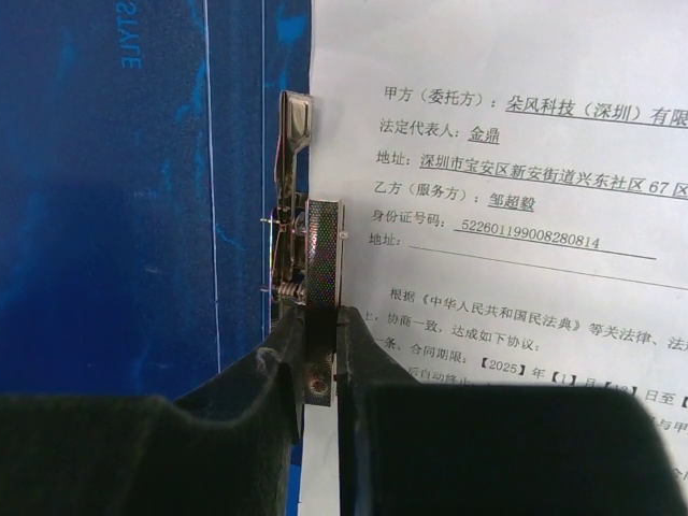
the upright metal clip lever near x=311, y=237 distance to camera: 135 mm
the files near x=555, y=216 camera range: 135 mm
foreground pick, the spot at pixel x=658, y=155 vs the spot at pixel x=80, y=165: the spot at pixel x=658, y=155
